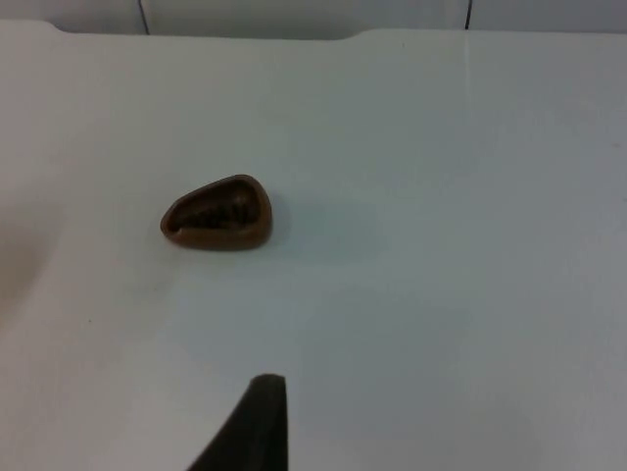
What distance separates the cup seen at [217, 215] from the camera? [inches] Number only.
21

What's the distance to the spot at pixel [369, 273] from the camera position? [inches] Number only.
19

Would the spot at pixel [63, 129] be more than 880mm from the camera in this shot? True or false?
False.

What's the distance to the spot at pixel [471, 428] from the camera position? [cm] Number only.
40

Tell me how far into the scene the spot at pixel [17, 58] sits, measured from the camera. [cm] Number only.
71

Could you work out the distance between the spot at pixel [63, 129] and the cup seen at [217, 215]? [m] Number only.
0.22

